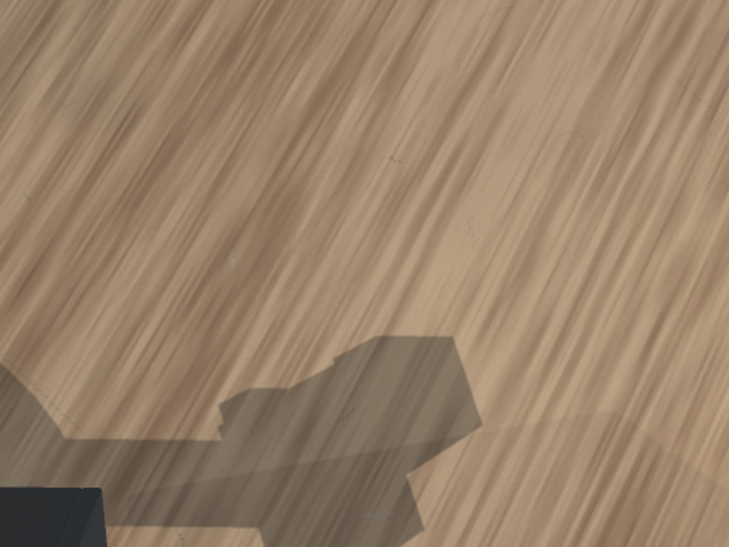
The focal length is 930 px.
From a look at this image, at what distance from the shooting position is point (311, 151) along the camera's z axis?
22.4cm

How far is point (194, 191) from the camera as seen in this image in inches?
8.68

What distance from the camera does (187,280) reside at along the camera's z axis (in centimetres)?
21.6

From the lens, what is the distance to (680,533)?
20.8cm

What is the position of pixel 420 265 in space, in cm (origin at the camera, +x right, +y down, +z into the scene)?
(1.3, -0.2, 21.9)

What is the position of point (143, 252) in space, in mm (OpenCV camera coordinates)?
(-52, -5, 217)

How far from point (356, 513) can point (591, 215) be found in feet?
0.293

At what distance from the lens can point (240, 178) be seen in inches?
8.73

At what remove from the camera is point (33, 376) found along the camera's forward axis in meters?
0.209

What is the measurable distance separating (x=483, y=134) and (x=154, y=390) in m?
0.099

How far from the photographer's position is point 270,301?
21.5 centimetres

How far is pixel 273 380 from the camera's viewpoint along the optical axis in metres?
0.211

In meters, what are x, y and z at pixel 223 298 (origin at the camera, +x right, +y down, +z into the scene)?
(-0.033, 0.006, 0.215)

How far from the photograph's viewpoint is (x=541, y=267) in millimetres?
220

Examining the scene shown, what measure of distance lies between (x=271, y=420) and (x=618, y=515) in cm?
8.0
